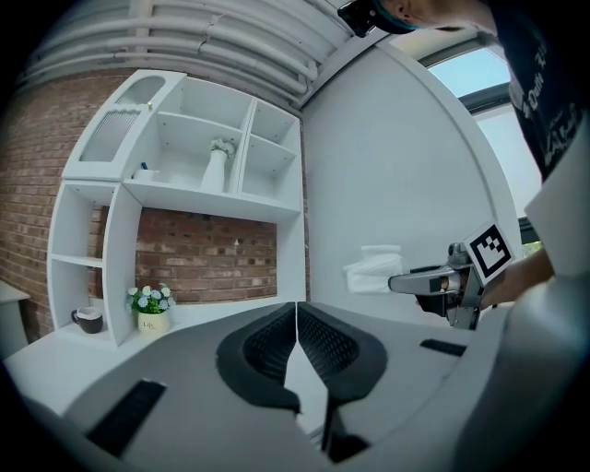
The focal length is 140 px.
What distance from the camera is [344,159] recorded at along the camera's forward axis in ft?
2.711

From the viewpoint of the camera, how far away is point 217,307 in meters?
0.548

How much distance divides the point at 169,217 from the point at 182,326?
0.506 meters

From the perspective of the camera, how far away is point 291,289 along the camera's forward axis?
647mm

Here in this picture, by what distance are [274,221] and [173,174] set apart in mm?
579

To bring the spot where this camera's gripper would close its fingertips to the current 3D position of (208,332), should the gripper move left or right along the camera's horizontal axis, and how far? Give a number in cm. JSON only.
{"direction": "left", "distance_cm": 5.4}

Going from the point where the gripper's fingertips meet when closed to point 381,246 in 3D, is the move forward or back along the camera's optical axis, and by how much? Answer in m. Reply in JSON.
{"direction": "forward", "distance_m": 0.108}

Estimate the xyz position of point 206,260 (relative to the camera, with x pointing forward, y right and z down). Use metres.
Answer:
(0.630, -0.447, 0.122)

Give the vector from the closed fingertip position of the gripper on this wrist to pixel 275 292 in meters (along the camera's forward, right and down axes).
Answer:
(0.719, -0.130, 0.299)

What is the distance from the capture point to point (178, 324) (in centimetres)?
43.1

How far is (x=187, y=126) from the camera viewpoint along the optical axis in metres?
0.404

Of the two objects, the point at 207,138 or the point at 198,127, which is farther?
the point at 207,138

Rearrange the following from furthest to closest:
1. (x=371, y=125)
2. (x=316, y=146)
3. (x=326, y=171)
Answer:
(x=316, y=146), (x=326, y=171), (x=371, y=125)

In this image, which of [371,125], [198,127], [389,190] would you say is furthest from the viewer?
[371,125]

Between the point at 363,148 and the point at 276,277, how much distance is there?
0.958m

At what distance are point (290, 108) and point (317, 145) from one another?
0.661 meters

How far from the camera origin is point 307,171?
112.7 centimetres

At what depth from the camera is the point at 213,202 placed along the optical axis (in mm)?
479

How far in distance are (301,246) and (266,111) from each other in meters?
0.795

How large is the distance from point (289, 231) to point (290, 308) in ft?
1.973

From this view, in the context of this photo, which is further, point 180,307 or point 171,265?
point 171,265

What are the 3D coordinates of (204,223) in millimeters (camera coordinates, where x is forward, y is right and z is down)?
(646, -467, -66)

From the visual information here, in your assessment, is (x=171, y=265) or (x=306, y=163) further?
(x=306, y=163)

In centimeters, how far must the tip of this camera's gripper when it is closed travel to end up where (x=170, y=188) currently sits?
50.4

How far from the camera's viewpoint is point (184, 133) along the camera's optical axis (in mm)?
431

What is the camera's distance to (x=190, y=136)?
18.00 inches

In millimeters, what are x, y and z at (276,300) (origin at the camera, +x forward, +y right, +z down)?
(721, -102, 350)
